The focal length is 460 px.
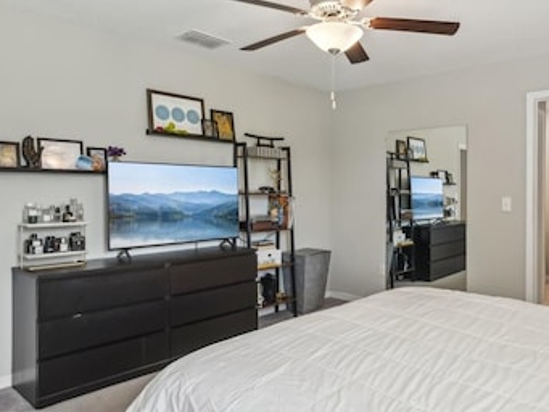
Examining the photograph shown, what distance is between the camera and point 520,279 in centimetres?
369

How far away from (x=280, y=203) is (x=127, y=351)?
2.04 m

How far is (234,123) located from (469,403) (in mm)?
3563

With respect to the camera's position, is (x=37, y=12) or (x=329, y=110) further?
(x=329, y=110)

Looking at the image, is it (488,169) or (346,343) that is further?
(488,169)

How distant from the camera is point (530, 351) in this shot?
1623 mm

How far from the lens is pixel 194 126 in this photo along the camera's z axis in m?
4.14

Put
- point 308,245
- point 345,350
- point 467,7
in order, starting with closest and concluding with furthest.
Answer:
point 345,350
point 467,7
point 308,245

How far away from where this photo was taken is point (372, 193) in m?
4.89

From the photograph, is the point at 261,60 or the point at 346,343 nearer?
the point at 346,343

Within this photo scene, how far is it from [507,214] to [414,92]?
1.54 meters

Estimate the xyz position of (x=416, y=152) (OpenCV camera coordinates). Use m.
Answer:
(1.47, -0.56, 4.53)

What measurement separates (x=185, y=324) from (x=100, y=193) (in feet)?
3.84

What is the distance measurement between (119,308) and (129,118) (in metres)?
1.48

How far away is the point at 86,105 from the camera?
11.8 ft

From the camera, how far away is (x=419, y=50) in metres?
3.63

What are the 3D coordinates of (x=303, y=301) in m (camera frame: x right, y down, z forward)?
(0.32, 0.95, 4.61)

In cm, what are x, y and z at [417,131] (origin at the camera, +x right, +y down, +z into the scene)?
(147, -76, 447)

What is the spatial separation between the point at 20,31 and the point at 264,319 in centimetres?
305

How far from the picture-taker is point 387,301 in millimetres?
2389

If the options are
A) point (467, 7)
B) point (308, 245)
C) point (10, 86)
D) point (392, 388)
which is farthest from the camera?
point (308, 245)

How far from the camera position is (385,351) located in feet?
5.57

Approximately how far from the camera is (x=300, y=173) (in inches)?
197
